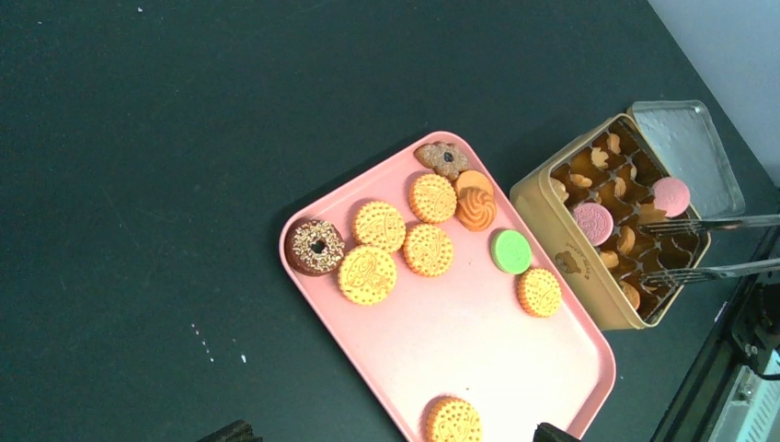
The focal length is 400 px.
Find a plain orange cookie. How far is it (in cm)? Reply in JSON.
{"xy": [537, 287], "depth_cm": 38.5}
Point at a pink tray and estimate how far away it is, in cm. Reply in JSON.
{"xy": [448, 341], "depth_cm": 34.2}
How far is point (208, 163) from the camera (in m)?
0.31
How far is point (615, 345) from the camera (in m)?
0.42
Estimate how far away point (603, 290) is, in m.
0.38
